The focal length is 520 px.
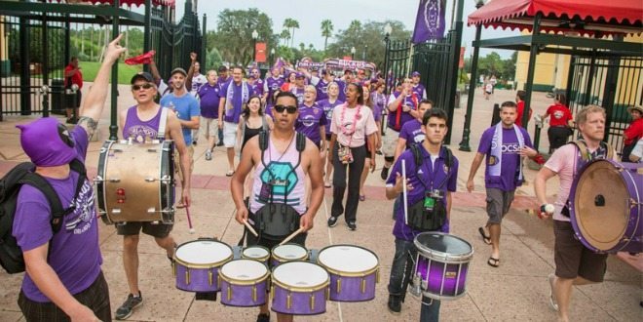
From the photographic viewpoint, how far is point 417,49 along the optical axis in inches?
572

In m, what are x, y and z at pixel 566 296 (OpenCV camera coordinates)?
(2.06, 1.13, 4.37)

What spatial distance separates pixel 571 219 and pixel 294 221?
2.16m

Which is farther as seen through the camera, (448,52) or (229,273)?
(448,52)

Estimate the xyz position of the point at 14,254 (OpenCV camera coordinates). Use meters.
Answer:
(-1.39, 0.42, 2.35)

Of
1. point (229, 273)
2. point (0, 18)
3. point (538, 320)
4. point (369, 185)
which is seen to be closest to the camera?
point (229, 273)

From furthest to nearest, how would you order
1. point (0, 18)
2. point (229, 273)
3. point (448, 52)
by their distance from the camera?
point (0, 18)
point (448, 52)
point (229, 273)

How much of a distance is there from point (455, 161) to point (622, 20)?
19.5 ft

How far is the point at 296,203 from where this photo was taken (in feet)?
12.6

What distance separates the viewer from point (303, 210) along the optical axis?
3.90 m

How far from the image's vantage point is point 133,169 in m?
3.78

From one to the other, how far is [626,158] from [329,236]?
6.60m

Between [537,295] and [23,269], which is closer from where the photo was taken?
[23,269]

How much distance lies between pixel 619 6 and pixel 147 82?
7562 millimetres

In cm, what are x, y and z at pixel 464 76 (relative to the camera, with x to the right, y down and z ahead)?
(1563, -923, 5691)

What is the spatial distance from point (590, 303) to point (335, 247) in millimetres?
3047

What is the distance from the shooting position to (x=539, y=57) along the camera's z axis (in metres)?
47.3

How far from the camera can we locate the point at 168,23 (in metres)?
11.1

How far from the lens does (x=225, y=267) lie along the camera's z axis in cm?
313

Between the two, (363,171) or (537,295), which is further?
(363,171)

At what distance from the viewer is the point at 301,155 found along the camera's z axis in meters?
3.84

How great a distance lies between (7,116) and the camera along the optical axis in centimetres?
1452

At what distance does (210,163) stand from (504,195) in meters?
6.17
